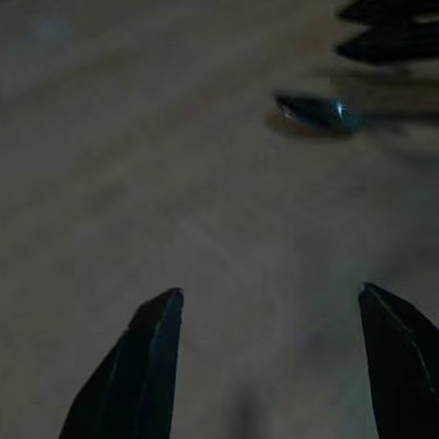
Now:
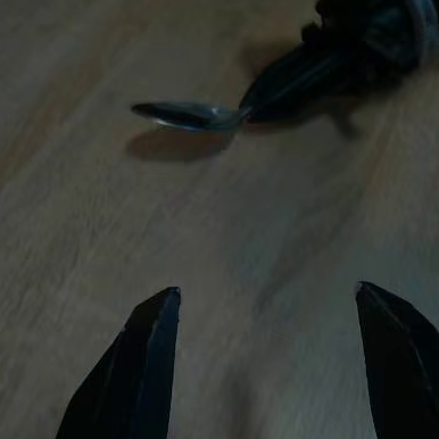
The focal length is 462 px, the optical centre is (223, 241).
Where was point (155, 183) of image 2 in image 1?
[298, 167]
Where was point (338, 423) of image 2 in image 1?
hidden
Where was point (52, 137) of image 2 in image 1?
[220, 111]
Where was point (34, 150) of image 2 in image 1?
[203, 117]
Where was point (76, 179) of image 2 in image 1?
[232, 146]
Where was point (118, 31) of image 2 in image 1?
[294, 48]
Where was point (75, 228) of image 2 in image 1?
[222, 181]
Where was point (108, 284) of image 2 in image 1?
[239, 231]
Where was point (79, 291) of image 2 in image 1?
[212, 229]
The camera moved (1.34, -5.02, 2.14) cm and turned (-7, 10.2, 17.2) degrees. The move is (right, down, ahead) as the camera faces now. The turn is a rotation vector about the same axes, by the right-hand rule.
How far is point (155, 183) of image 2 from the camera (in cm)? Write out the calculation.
Same point in image 1: (298, 167)
Lens distortion: small
Without the rotation = (298, 167) rotated by (7, -10.2, -17.2) degrees = (183, 102)
Shift in y = 102 - 183 = -81 px
Pixels from centre = 102 - 241 = -139 px
Depth = (focal length * move down - pixels from centre * move ahead) / shift = (462 * (-5.02) - (-139) * 2.14) / (-81) = (-2319.24 - (-297.46)) / (-81) = -2021.78 / (-81) = 25.0 cm
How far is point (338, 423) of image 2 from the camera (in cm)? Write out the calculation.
Same point in image 1: hidden, so can't triangulate
Depth by eye ~ 18.5 cm
